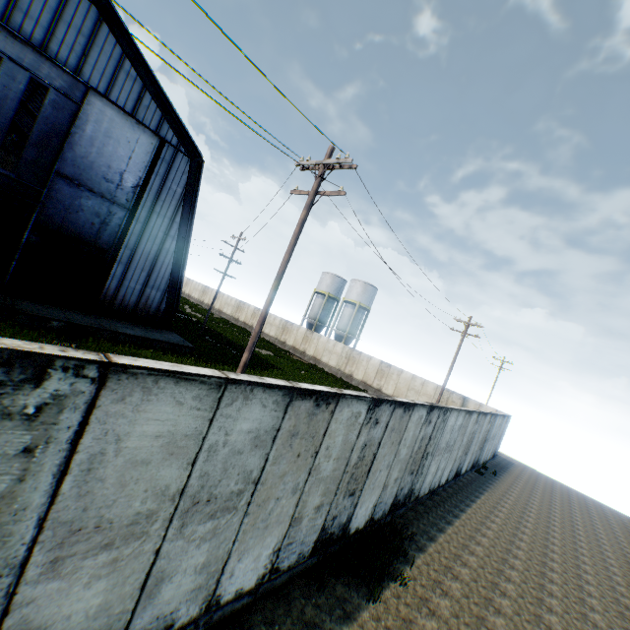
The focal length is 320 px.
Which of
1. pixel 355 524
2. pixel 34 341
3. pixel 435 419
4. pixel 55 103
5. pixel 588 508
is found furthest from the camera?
pixel 588 508

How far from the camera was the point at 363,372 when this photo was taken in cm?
3347

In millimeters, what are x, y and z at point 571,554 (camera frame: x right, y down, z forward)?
(10271, 9601, 12617)

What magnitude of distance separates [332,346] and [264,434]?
3266cm

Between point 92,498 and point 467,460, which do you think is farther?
point 467,460

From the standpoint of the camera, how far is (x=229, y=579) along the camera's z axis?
4.56m

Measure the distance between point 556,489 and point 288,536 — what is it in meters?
27.4

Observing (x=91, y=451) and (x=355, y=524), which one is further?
(x=355, y=524)

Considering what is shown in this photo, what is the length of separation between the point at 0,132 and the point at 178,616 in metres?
18.9

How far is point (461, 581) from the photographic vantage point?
26.6ft

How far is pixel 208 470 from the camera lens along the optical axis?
3.70 meters

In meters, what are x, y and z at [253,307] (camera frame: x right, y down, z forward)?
(-9.17, -1.10, 46.97)

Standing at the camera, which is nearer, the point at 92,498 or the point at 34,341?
the point at 92,498

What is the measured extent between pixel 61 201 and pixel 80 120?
3.97 meters

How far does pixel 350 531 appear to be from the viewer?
24.2ft

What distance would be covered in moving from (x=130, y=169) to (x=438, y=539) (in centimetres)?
2166

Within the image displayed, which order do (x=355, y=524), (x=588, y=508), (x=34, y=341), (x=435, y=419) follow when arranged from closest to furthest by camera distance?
(x=355, y=524), (x=435, y=419), (x=34, y=341), (x=588, y=508)

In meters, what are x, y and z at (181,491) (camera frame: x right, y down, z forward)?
(-1.48, 1.96, 3.50)

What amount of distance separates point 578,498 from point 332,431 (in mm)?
28824

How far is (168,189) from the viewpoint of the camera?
18875mm

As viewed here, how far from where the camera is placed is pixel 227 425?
373cm

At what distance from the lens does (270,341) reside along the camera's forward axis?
141 ft

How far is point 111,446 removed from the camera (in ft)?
9.21
